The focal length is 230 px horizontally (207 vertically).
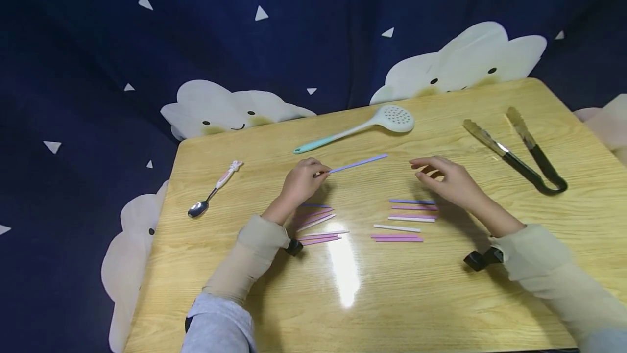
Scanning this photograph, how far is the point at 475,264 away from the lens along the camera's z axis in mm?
362

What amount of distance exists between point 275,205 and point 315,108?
1.150ft

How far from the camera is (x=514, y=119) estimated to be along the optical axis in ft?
1.765

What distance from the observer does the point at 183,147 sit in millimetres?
697

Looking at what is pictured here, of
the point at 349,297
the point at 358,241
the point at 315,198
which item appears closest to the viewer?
the point at 349,297

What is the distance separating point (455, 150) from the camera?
529 millimetres

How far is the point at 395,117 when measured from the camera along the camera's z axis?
56.3cm

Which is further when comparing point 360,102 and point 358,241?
point 360,102

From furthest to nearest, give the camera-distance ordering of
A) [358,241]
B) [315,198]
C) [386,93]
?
[386,93] > [315,198] > [358,241]

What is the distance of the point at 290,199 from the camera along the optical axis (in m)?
0.403

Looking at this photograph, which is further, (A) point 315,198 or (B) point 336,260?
(A) point 315,198

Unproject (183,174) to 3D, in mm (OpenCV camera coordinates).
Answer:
(-346, -5, 638)

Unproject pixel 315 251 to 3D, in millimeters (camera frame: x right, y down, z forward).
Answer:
(9, 167, 467)

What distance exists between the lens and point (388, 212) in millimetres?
481

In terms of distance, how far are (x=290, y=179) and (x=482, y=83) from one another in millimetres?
585

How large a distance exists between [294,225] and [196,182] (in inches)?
12.06

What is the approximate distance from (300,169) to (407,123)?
319mm

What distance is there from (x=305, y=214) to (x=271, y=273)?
5.69 inches

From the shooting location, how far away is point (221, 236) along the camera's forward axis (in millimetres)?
523

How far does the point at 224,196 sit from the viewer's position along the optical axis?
0.576 m

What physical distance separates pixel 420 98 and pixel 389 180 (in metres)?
0.294

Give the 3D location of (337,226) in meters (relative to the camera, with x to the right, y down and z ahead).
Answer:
(0.055, 0.115, 0.484)

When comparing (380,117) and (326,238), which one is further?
(380,117)
